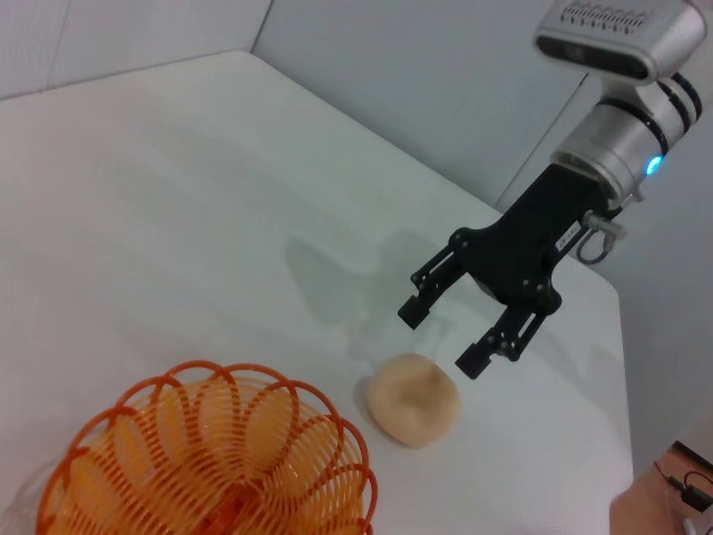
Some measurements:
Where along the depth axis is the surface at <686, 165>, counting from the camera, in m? Roughly 0.792 meters from the viewpoint.
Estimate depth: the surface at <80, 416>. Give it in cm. Somewhere near 35.2 centimeters.
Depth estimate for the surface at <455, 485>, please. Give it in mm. About 445 millimeters from the camera.
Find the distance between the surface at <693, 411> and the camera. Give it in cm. Maybe 90.2 centimeters.
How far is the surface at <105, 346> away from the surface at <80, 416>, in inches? I'd say 2.1 inches.
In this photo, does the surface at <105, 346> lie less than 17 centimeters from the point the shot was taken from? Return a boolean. false
